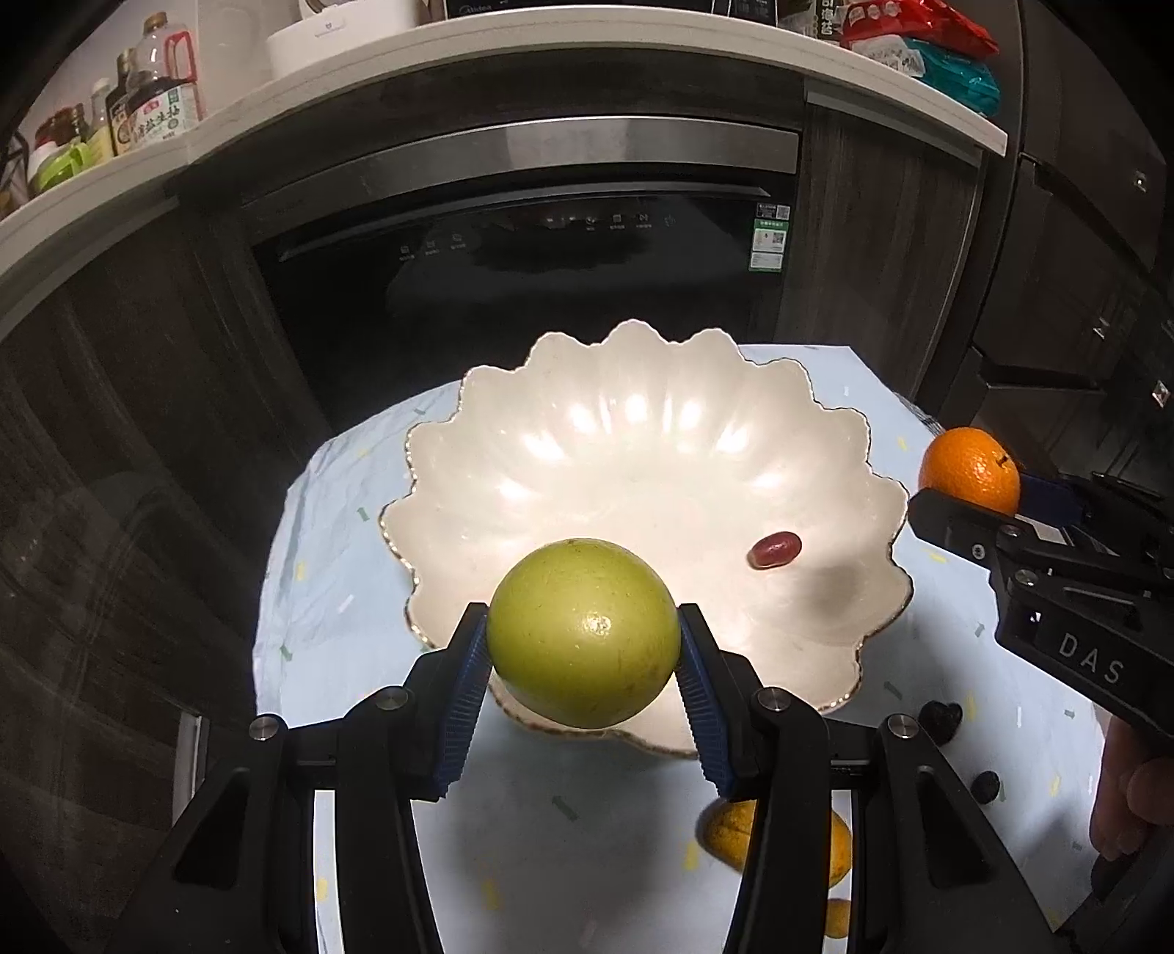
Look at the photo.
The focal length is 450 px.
the dark red date camera depth ... 0.24 meters.
the round green fruit at column 584, row 632 physical width ... 0.04 meters.
farther from lens, the round green fruit at column 584, row 632 or the white scalloped bowl ... The white scalloped bowl.
distance from camera to the yellow-orange fruit at column 734, row 830 ... 0.15 meters.
